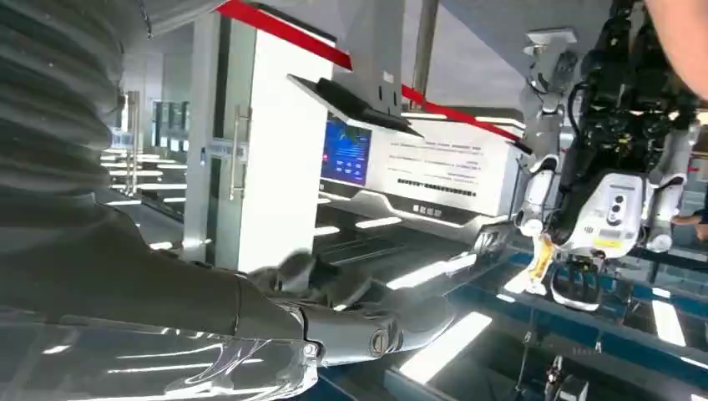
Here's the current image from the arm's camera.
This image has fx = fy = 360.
[request] What is the direct line distance between pixel (380, 122) and pixel (388, 78)? Use cm.
[reply] Around 15.1 centimeters.
[request] Where along the depth axis is pixel (388, 78), counting from the camera? Use cm.
[reply] Roughly 118.3 centimeters.
[request] What distance is pixel (380, 122) from the camera at? Use cm.
[reply] I'd estimate 116.5 centimeters.
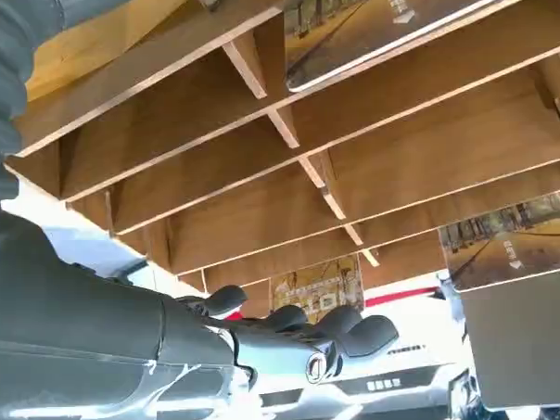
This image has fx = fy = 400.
[request] What is the direct line distance between pixel (341, 7) and pixel (451, 12)? Use cm.
[reply] Around 2.8 centimeters.
[request] Where along the depth axis is pixel (248, 268), counting from the camera? Use cm.
[reply] Roughly 23.0 centimeters.
[request] What distance is pixel (253, 283) from the camera at? Use cm.
[reply] I'd estimate 22.9 centimeters.
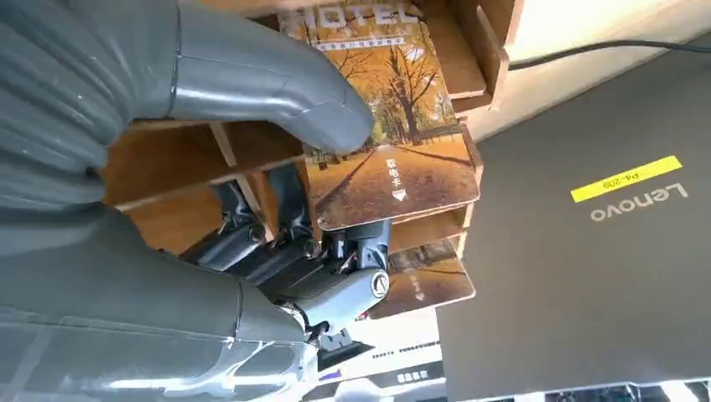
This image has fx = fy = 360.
[request] What is the direct line distance between pixel (503, 233) and pixel (523, 370)? Use cm.
[reply] Around 11.3 centimeters.
[request] Where along the depth axis is pixel (452, 334), counting from the camera? Use cm.
[reply] Roughly 30.7 centimeters.
[request] What distance is pixel (523, 370) from the camera at? Use cm.
[reply] I'd estimate 26.5 centimeters.
